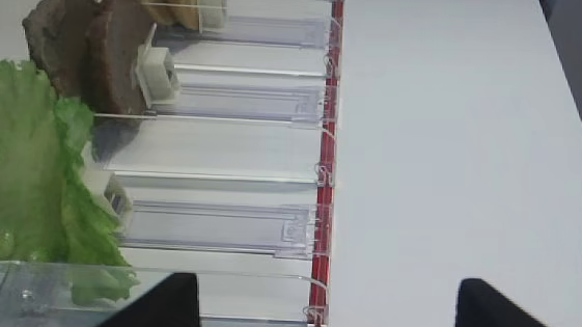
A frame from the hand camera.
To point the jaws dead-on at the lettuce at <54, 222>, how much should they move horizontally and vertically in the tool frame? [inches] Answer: It's 6.3 inches to the left and 2.1 inches down.
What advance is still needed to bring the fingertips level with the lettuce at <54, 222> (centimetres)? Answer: Roughly 16.3 centimetres ahead of the tips.
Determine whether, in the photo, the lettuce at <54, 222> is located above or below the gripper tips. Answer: The lettuce at <54, 222> appears above the gripper tips in the photo.
